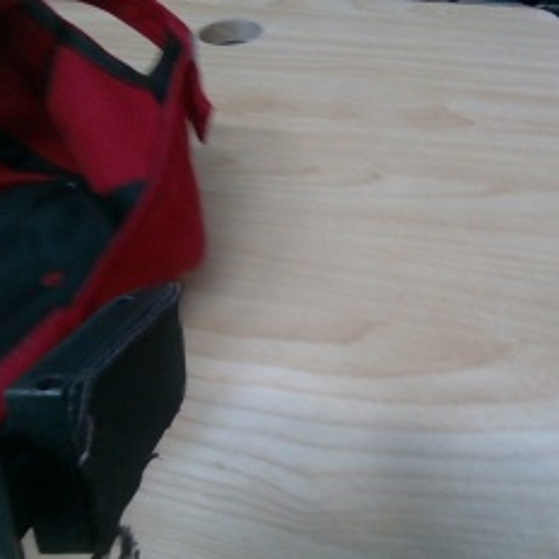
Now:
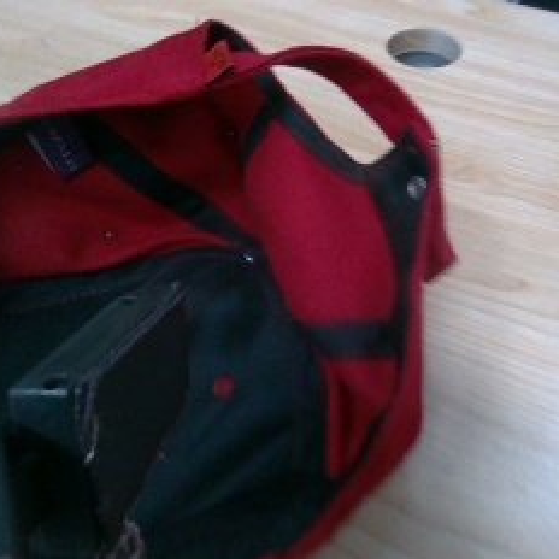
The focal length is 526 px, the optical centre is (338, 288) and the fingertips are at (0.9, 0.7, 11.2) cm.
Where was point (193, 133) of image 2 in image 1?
out of view
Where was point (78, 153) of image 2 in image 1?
out of view
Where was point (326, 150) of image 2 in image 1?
[110, 64]
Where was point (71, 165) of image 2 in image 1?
out of view
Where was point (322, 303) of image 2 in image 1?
[117, 172]
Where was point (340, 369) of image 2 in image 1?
[135, 214]
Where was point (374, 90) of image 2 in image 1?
[141, 9]
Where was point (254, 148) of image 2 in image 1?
[50, 77]
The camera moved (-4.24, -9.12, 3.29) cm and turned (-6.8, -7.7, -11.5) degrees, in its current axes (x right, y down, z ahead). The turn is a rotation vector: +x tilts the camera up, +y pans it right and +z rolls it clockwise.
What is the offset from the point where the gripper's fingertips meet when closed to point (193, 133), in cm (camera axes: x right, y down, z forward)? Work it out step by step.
Same point in image 1: out of view, so can't triangulate
Depth by eye ≈ 21.8 cm
Right of the camera = (x - centre x) · depth / focal length = (193 - 338) · 21.8 / 526 = -6.0 cm
Down from the camera = (y - centre y) · depth / focal length = (133 - 288) · 21.8 / 526 = -6.4 cm
From the fingertips = (right, down, depth) - fingertips = (-6.0, -6.4, 21.8) - (0.9, 0.7, 11.2) = (-6.9, -7.1, 10.6) cm
Between the fingers? no
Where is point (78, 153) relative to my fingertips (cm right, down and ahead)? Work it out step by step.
Same point in image 1: out of view, so can't triangulate
Depth by eye ≈ 20.3 cm
Right of the camera = (x - centre x) · depth / focal length = (78 - 338) · 20.3 / 526 = -10.0 cm
Down from the camera = (y - centre y) · depth / focal length = (153 - 288) · 20.3 / 526 = -5.2 cm
From the fingertips = (right, down, depth) - fingertips = (-10.0, -5.2, 20.3) - (0.9, 0.7, 11.2) = (-10.9, -5.9, 9.1) cm
Between the fingers? no
